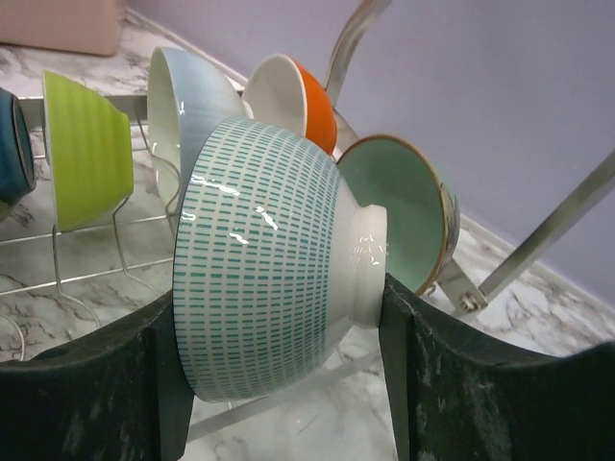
The span of the bowl at pixel (279, 263) from edge to edge is 6.5 centimetres.
